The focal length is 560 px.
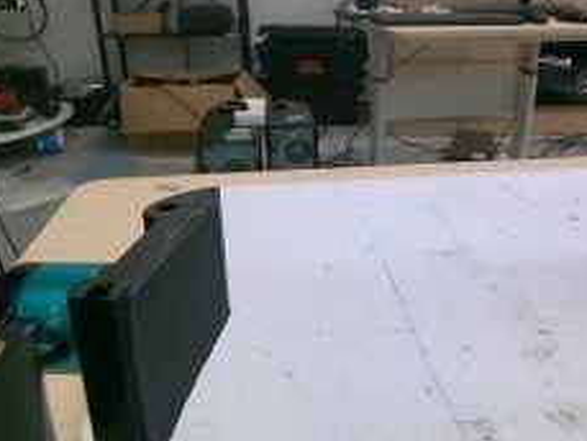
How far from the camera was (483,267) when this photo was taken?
313 millimetres

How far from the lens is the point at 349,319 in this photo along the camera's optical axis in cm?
27.8

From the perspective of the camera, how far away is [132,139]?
8.951 ft

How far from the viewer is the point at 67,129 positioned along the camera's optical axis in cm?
301.6

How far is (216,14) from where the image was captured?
2897mm

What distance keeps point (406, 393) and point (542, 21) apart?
1.610 m

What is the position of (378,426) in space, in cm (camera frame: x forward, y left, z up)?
(21.4, -3.3, -7.9)

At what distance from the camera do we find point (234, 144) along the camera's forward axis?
1.528 m

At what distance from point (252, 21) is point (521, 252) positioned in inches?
119.59

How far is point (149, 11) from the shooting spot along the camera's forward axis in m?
3.033

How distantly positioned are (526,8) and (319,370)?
182.6 cm

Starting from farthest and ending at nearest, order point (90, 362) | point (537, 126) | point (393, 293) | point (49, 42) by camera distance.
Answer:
point (49, 42) > point (537, 126) > point (393, 293) > point (90, 362)

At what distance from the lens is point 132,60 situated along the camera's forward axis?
3236 mm

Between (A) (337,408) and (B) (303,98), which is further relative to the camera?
(B) (303,98)

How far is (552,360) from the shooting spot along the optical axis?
23.9 cm

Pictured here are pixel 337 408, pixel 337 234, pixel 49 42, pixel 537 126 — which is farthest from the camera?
pixel 49 42

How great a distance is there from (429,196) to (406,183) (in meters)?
0.028

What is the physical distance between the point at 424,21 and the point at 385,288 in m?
1.339

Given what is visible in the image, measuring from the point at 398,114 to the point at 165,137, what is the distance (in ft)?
3.942

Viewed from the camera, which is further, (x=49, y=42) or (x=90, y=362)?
(x=49, y=42)

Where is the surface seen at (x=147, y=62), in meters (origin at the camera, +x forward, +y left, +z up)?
(3.241, 0.814, 0.897)

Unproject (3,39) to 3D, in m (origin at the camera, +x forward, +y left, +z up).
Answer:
(3.088, 1.508, 0.956)
